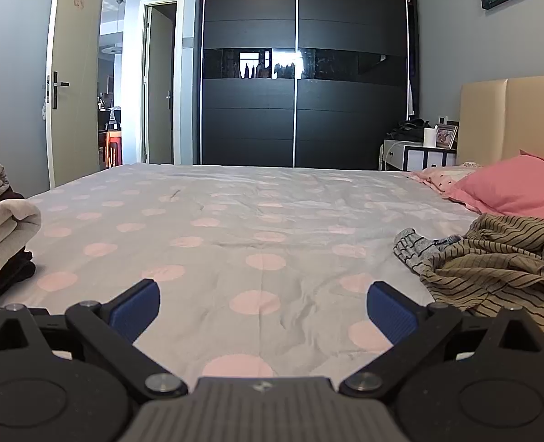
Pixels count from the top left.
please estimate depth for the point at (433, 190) The point at (433, 190) sits about 1.31 metres away.
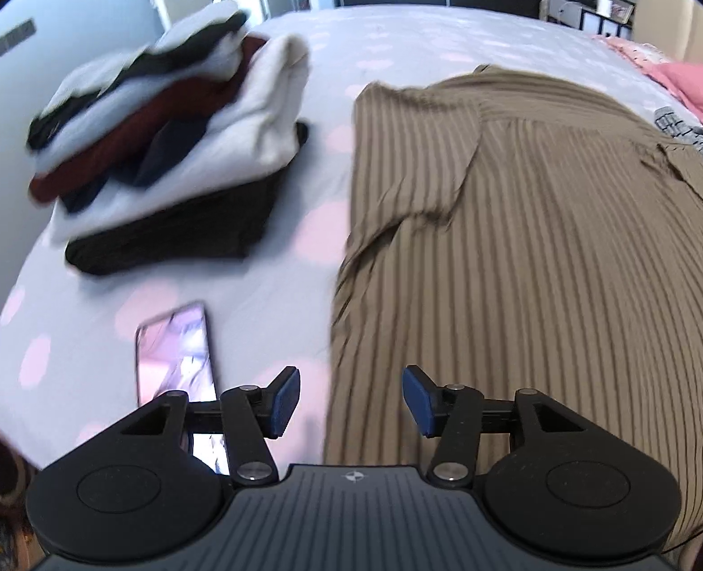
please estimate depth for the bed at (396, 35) The bed at (396, 35) sits about 0.68 metres away.
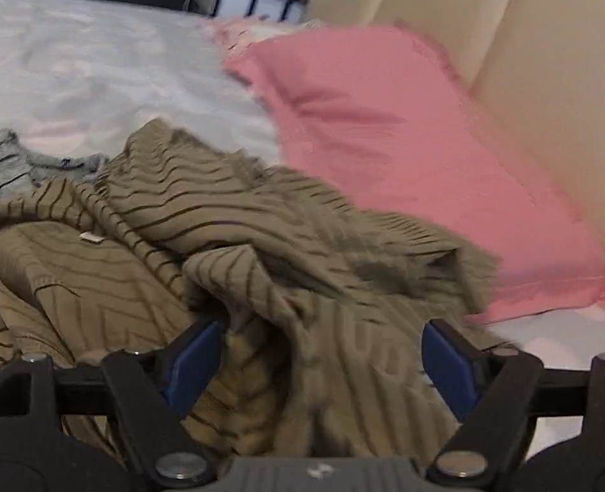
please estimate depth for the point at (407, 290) The point at (407, 290) sits about 0.35 metres away.
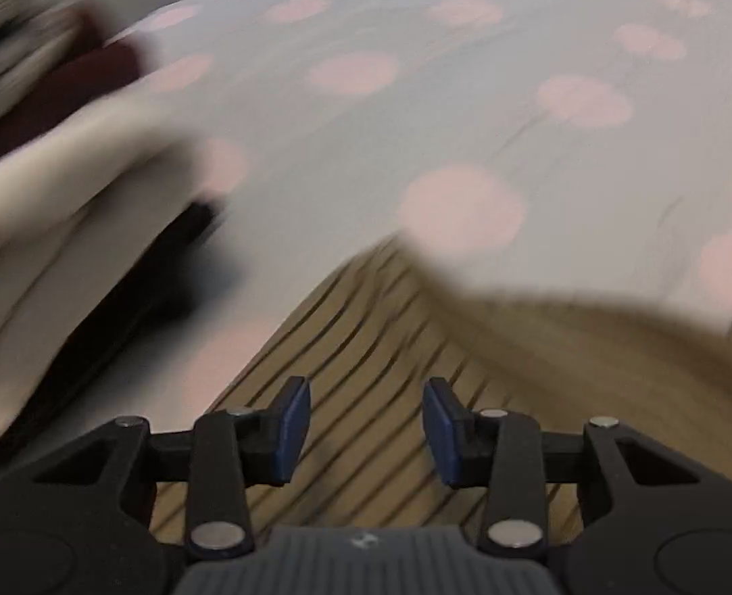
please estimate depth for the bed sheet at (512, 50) The bed sheet at (512, 50) sits about 0.40 metres away.
